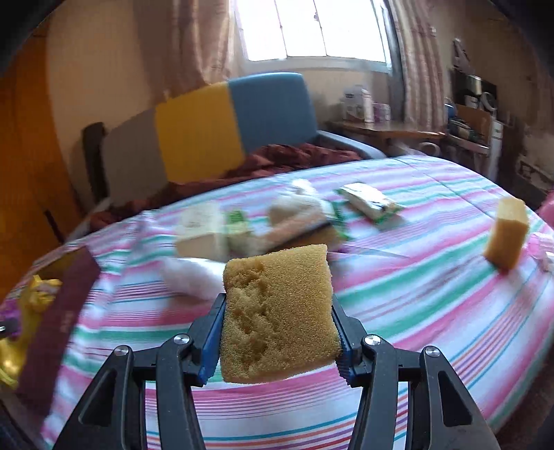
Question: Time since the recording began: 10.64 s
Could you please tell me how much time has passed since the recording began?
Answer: 10.64 s

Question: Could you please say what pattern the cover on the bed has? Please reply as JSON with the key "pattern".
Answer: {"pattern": "stripes"}

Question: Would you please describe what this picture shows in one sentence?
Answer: A black two-fingered gripper holds a yellowish sponge-like block above a bed with a striped cover, with various items scattered on it and a bright window behind.

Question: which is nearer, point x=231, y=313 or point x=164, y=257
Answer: Point x=231, y=313.

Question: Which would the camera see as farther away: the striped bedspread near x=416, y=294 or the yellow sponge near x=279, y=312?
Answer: The striped bedspread.

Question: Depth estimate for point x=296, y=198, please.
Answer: Approximately 27 centimeters.

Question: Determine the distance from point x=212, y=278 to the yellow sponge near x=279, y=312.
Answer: Approximately 11 centimeters.

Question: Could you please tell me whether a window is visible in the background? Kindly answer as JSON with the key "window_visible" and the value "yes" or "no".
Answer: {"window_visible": "yes"}

